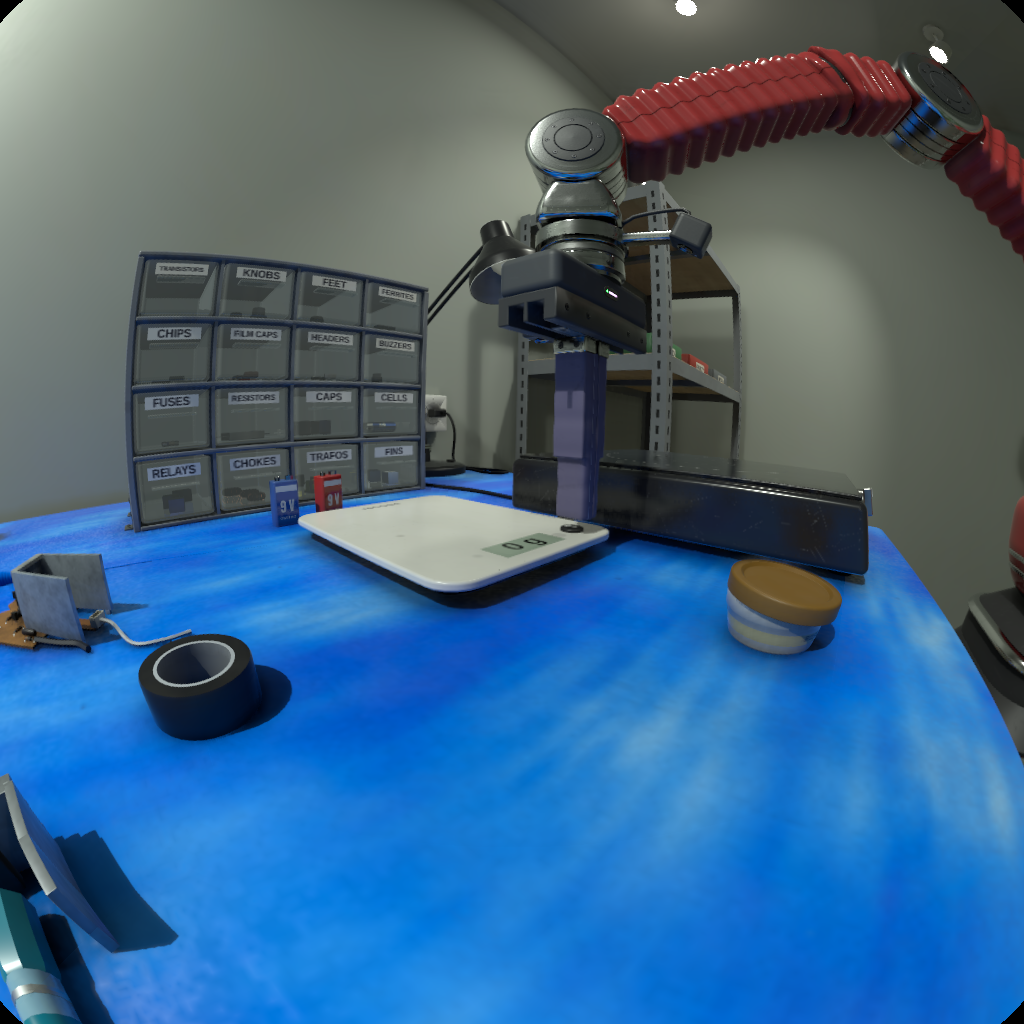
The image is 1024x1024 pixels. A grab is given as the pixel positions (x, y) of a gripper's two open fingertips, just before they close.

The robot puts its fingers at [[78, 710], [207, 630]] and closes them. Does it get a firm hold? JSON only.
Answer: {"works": false, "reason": "misses"}

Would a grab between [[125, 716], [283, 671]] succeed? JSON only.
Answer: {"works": true}

